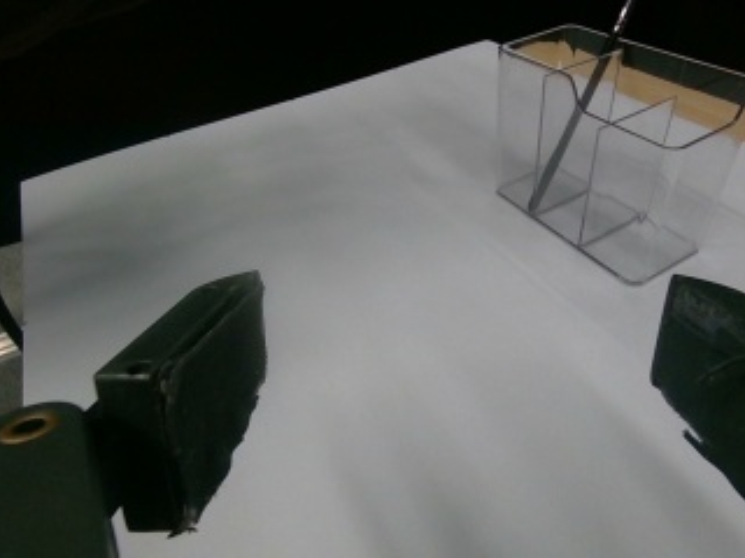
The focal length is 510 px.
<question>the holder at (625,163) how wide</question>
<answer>Best guess: 0.136 m.</answer>
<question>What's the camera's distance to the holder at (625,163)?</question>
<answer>It's roughly 0.248 m from the lens.</answer>
